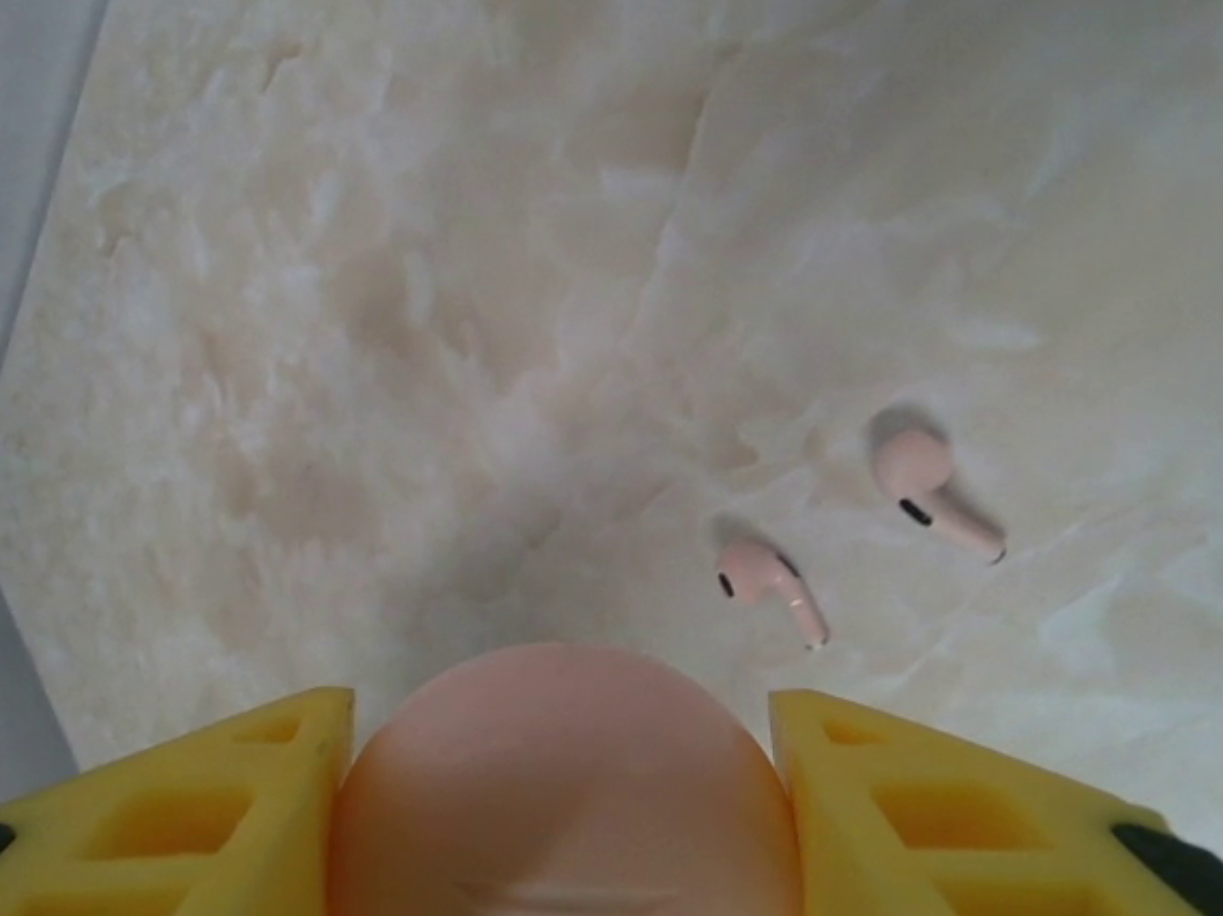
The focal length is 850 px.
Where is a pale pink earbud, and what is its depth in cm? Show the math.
Location: (915, 464)
Endpoints: (888, 440), (1003, 556)
Apparent size = √((1003 − 888)² + (556 − 440)²) = 163 px
Real size ≈ 3.3 cm
Depth = focal length × real size / apparent size = 850 × 3.3 / 163 = 17.2 cm
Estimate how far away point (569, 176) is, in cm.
23.4
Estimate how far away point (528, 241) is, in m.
0.247
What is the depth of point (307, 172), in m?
0.306
